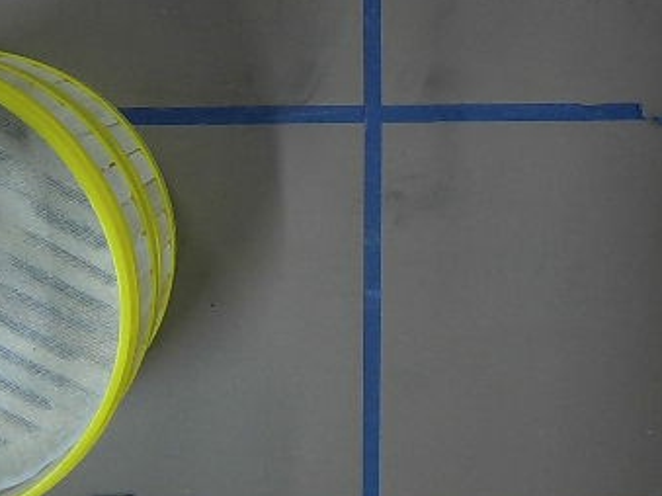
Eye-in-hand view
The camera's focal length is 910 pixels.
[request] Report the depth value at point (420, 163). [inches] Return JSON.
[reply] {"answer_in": 20.0}
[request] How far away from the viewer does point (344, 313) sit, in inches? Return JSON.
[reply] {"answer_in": 20.7}
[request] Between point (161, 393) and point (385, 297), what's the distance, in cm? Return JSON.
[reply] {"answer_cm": 14.1}
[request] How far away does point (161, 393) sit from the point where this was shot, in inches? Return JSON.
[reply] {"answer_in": 21.0}
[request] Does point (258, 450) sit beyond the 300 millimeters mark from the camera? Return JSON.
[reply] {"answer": true}
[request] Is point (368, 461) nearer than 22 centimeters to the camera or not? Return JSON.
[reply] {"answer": false}
